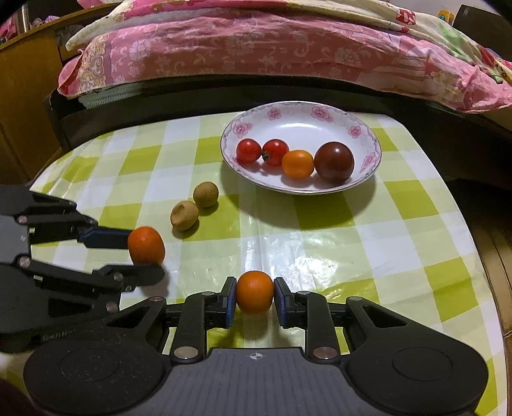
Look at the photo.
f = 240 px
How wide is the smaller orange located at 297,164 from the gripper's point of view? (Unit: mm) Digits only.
33
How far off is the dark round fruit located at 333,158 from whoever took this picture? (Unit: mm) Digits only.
213
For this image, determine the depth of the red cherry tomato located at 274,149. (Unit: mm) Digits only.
240
